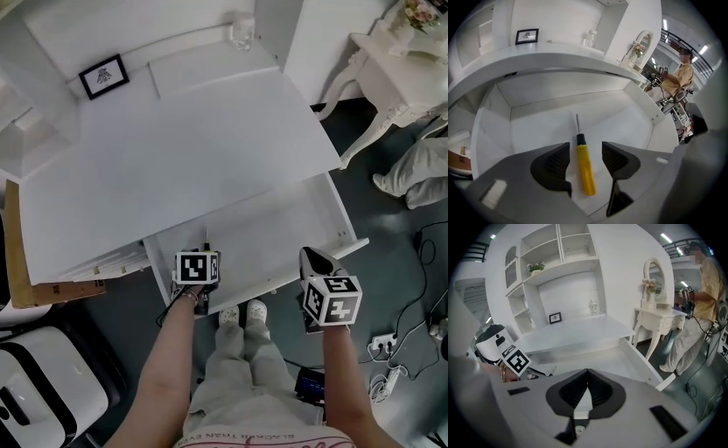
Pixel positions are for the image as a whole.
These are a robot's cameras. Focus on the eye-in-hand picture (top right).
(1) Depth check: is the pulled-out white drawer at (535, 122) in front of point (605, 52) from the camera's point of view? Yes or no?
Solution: Yes
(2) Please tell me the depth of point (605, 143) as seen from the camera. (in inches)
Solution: 3.3
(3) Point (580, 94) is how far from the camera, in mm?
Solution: 223
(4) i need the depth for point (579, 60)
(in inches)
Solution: 2.9
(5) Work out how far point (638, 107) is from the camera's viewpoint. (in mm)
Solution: 317
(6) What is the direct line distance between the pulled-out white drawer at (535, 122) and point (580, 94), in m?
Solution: 0.160
